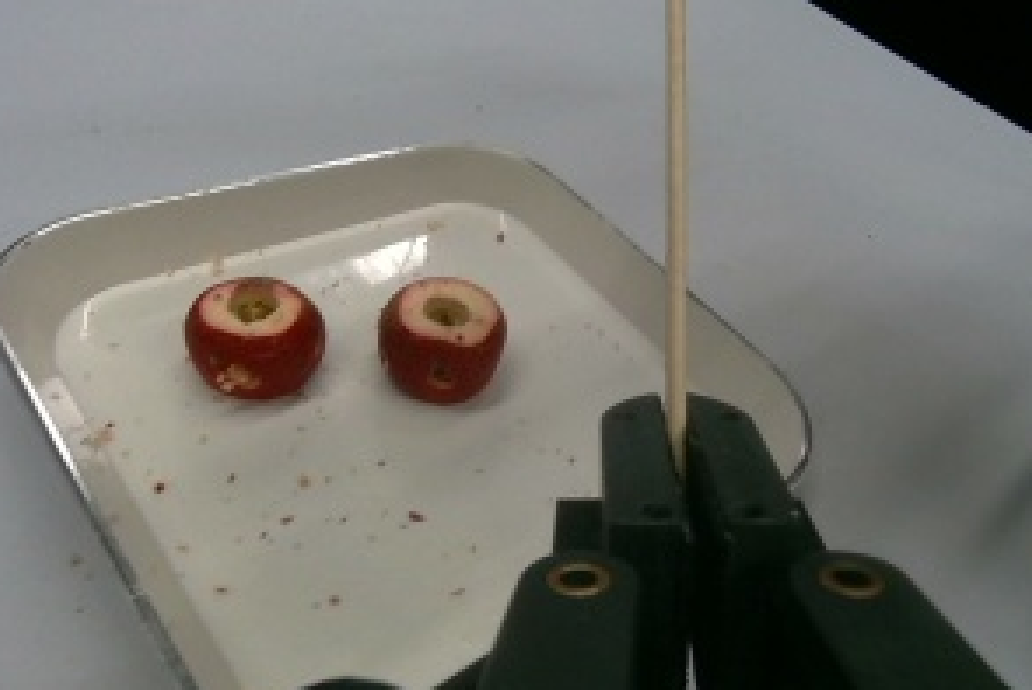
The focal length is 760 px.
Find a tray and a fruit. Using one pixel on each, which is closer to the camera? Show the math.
Tray: pixel (327, 520), depth: about 15.9 cm
Fruit: pixel (446, 323), depth: about 19.1 cm
Compare the depths: 15.9 < 19.1
Closer to the camera: tray
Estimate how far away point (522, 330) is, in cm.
21.2
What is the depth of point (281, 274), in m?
0.203
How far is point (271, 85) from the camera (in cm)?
27.0
